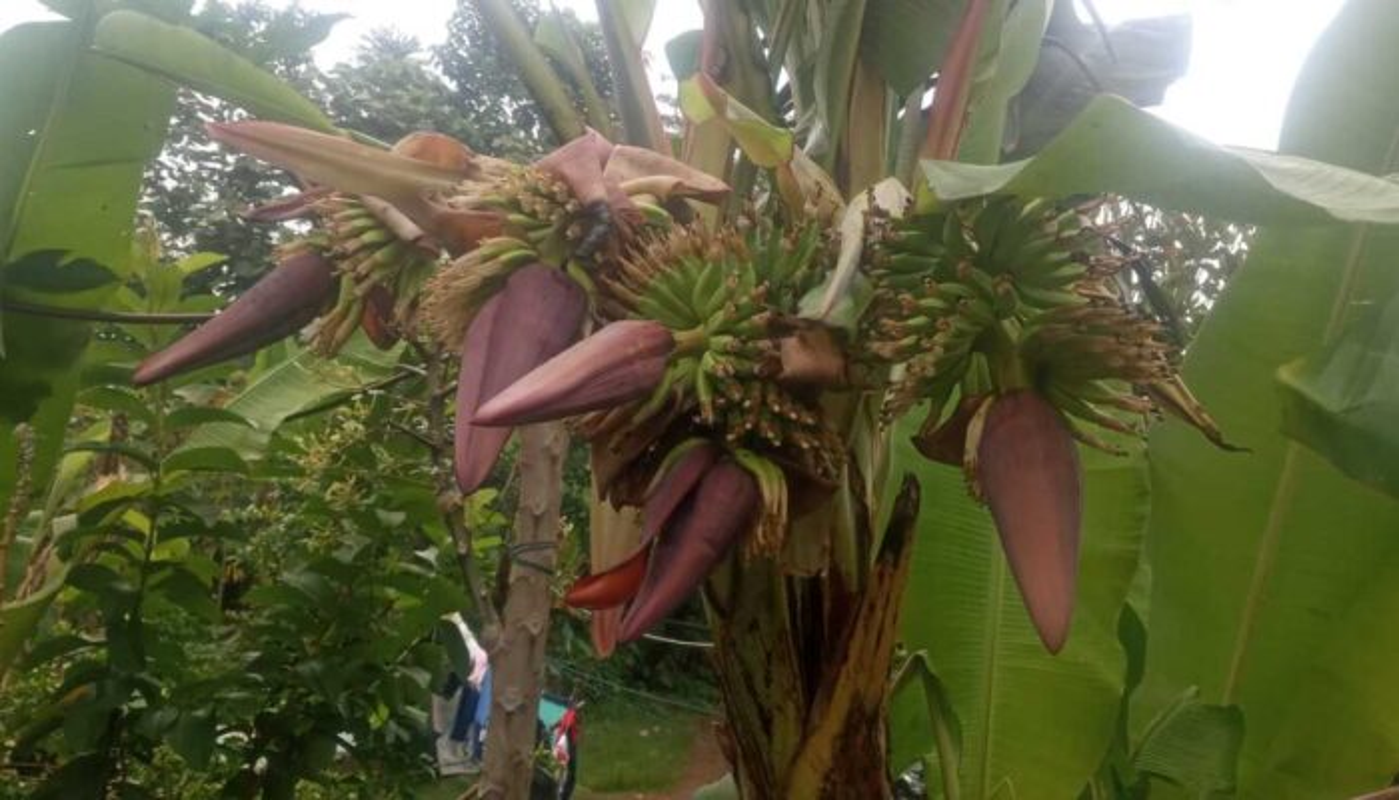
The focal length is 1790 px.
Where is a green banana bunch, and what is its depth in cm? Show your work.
Position in the image: (1012, 319)
Edge pixels: (864, 263), (1220, 435)
Span in the image = √((1220 − 864)² + (435 − 263)²) = 395 px
True span ≈ 36.0 cm
Distance from the camera = focal length × true span / span in the image = 1790 × 36.0 / 395 = 163.1 cm
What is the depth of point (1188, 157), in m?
1.534
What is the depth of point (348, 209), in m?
1.695
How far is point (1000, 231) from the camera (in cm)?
164.1
